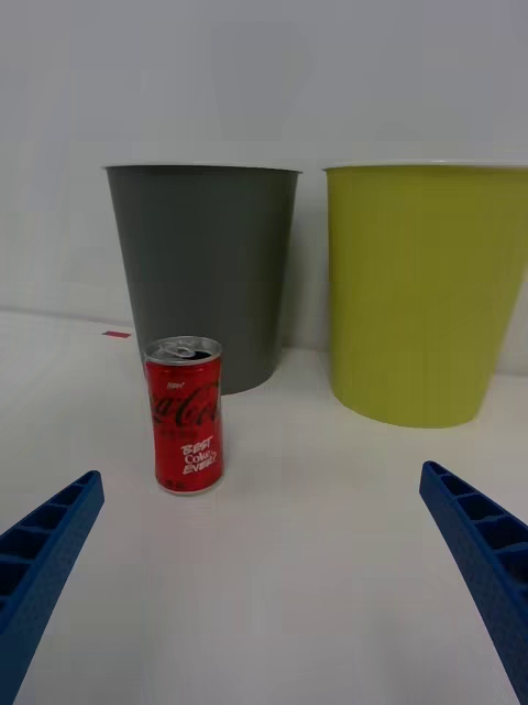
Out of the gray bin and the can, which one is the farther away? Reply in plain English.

It's the gray bin.

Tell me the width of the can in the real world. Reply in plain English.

Close to 4.5 centimetres.

